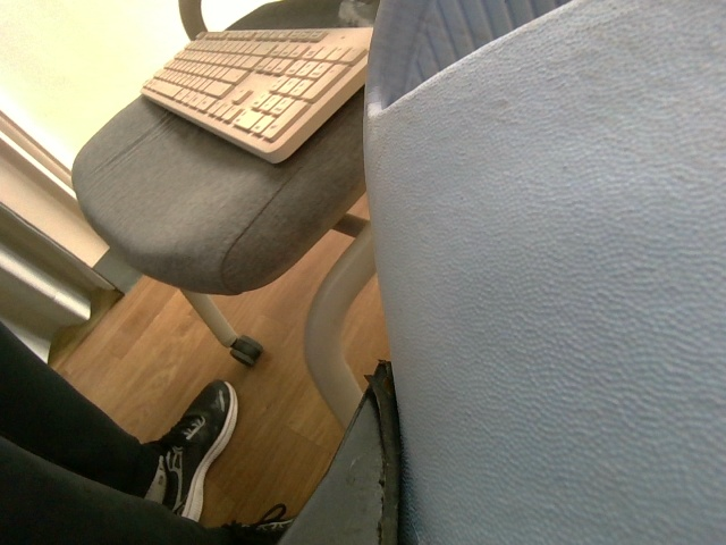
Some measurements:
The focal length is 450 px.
**Question:** Tell me if the grey office chair seat located at 194,193 is farther away than the surface at 172,416.
**Answer:** No.

**Question:** Which one is closer up, the surface at 227,359 or the surface at 301,443?
**Answer:** The surface at 301,443.

**Question:** With the surface at 205,200 as zero, what's the depth of the surface at 159,495?
**Answer:** Around 36.4 centimeters.

**Question:** Let me know the depth of the surface at 407,200.
**Answer:** Around 7.2 centimeters.

**Question:** From the camera, how far is the surface at 297,199?
**Answer:** Around 32.3 centimeters.

